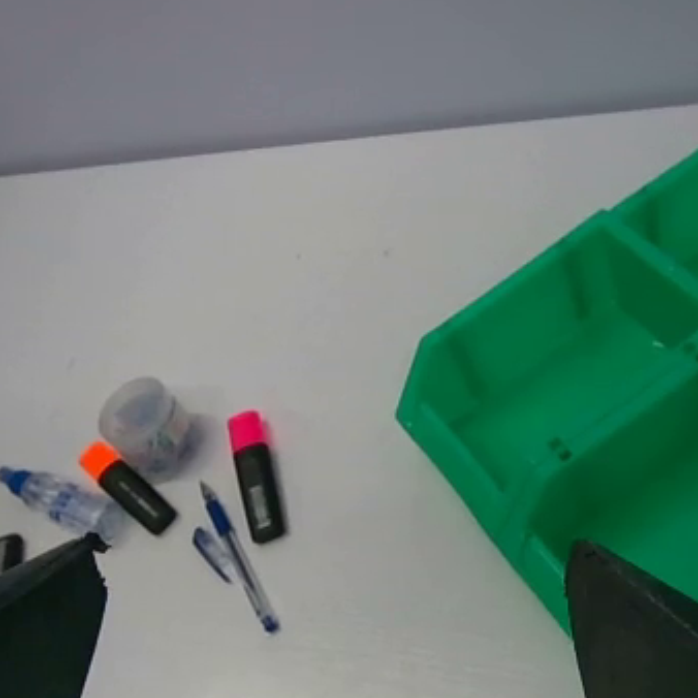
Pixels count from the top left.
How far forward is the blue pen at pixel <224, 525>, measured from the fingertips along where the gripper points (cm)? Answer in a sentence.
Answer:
To be level with the blue pen at pixel <224, 525>, the gripper must still advance 25.0 cm.
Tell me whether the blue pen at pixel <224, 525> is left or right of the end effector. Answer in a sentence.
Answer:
Relative to the end effector, the blue pen at pixel <224, 525> falls on the left.
